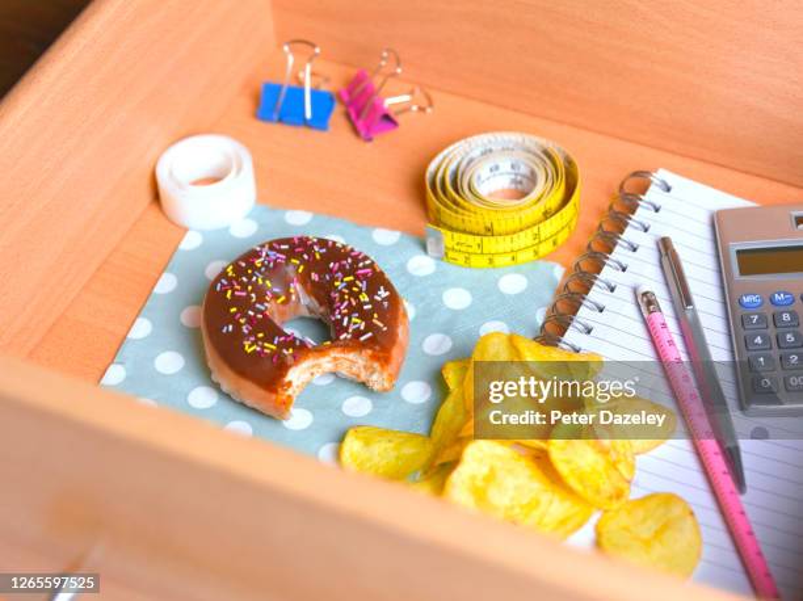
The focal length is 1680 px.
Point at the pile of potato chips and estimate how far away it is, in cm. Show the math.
Location: (537, 467)
Opposite edges: (353, 428), (697, 525)
Size in pixels = sqrt((697 - 353)^2 + (525 - 428)^2) = 357 px
Real size ≈ 13.9 cm
Distance = focal length * real size / size in pixels = 1680 * 13.9 / 357 = 65.4 cm
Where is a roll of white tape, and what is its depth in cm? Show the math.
Location: (206, 181)
Opposite edges: (158, 183), (255, 180)
Size in pixels = sqrt((255 - 158)^2 + (183 - 180)^2) = 97 px
Real size ≈ 4.5 cm
Distance = focal length * real size / size in pixels = 1680 * 4.5 / 97 = 77.9 cm
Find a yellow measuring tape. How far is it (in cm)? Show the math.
Location: (500, 200)
Opposite edges: (429, 219), (579, 177)
Size in pixels = sqrt((579 - 429)^2 + (219 - 177)^2) = 156 px
Real size ≈ 7.0 cm
Distance = focal length * real size / size in pixels = 1680 * 7.0 / 156 = 75.4 cm
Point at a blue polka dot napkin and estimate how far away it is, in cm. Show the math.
Location: (326, 399)
Opposite edges: (117, 356), (542, 309)
Size in pixels = sqrt((542 - 117)^2 + (356 - 309)^2) = 428 px
Real size ≈ 18.6 cm
Distance = focal length * real size / size in pixels = 1680 * 18.6 / 428 = 73.0 cm
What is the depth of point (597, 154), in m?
0.79
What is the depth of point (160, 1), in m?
0.76
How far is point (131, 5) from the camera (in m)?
0.74
